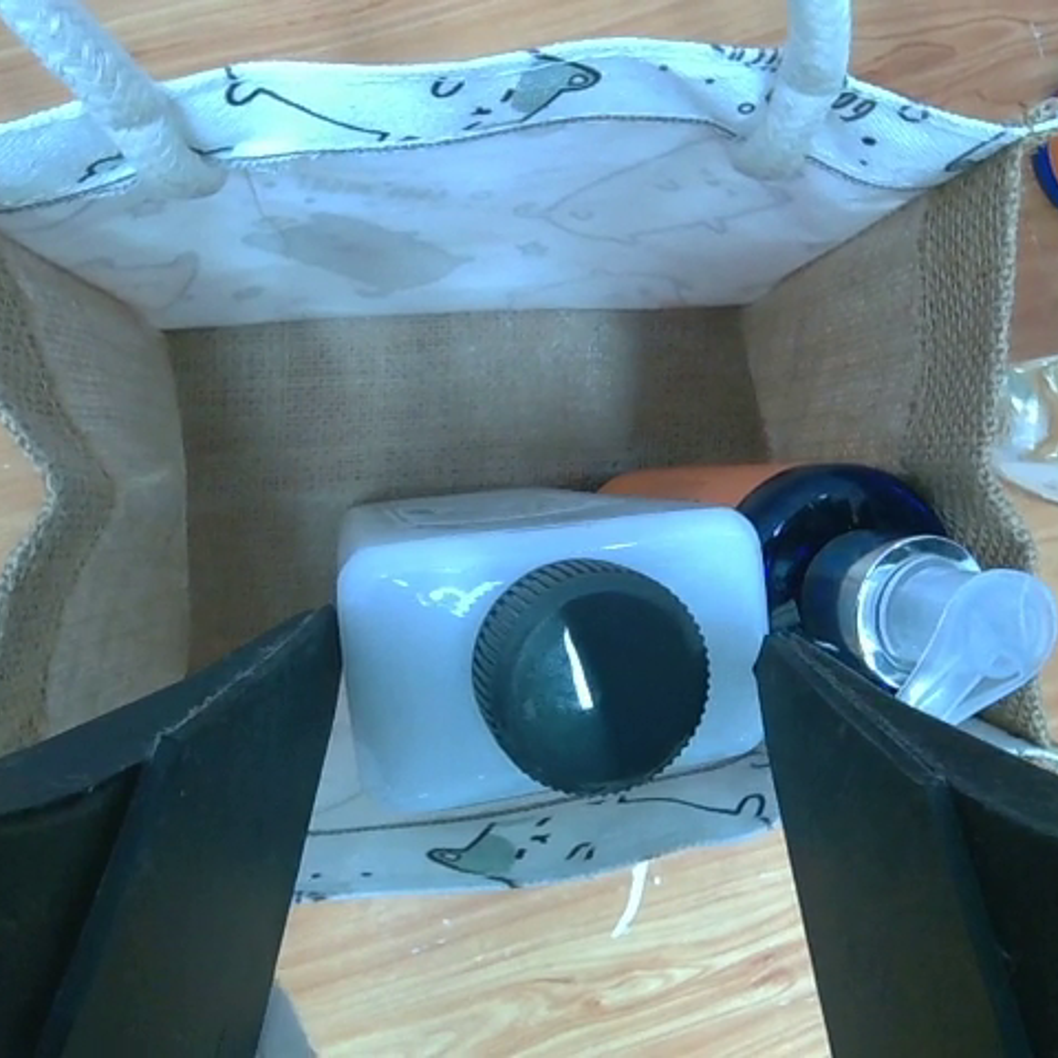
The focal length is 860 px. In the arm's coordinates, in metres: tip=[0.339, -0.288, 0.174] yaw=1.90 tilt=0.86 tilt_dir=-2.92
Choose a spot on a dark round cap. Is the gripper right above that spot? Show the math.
Dark round cap: pixel (587, 671)
Where the gripper would land: (549, 644)
Gap right in the picture ≈ 0.004 m
Gap up in the picture ≈ -0.001 m
Picture right, in the arm's axes = (cos(yaw), sin(yaw)) = (cos(1.90), sin(1.90)) = (-0.323, 0.946)
Picture up, in the arm's axes = (-sin(yaw), cos(yaw)) = (-0.946, -0.323)
Move = gap right × picture right + gap up × picture up = 0.004 × (-0.323, 0.946) + (-0.001) × (-0.946, -0.323) = (0.000, 0.004) m
New position = tip + move = (0.339, -0.288) + (0.000, 0.004) = (0.339, -0.284) m
Length of the move = √(0.000² + 0.004²) = 0.004 m
Lined up (within 0.02 m)? 0.004 < 0.02, so yes
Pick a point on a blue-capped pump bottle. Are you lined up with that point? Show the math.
Blue-capped pump bottle: pixel (915, 607)
Where the gripper would land: (549, 644)
Gap right in the picture ≈ 0.059 m
Gap up in the picture ≈ 0.008 m
Picture right, in the arm's axes = (cos(yaw), sin(yaw)) = (cos(1.90), sin(1.90)) = (-0.323, 0.946)
Picture up, in the arm's axes = (-sin(yaw), cos(yaw)) = (-0.946, -0.323)
Move = gap right × picture right + gap up × picture up = 0.059 × (-0.323, 0.946) + 0.008 × (-0.946, -0.323) = (-0.027, 0.053) m
New position = tip + move = (0.339, -0.288) + (-0.027, 0.053) = (0.312, -0.235) m
Length of the move = √((-0.027)² + 0.053²) = 0.059 m
Lined up (within 0.02 m)? 0.059 ≥ 0.02, so no
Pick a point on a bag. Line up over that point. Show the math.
Bag: pixel (89, 463)
Where the gripper would land: (549, 644)
Gap right in the picture ≈ -0.092 m
Gap up in the picture ≈ 0.031 m
Picture right, in the arm's axes = (cos(yaw), sin(yaw)) = (cos(1.90), sin(1.90)) = (-0.323, 0.946)
Picture up, in the arm's axes = (-sin(yaw), cos(yaw)) = (-0.946, -0.323)
Move = gap right × picture right + gap up × picture up = -0.092 × (-0.323, 0.946) + 0.031 × (-0.946, -0.323) = (0.000, -0.097) m
New position = tip + move = (0.339, -0.288) + (0.000, -0.097) = (0.339, -0.385) m
Length of the move = √(0.000² + (-0.097)²) = 0.097 m
Lined up before the move (within 0.02 m)? 0.097 ≥ 0.02, so no
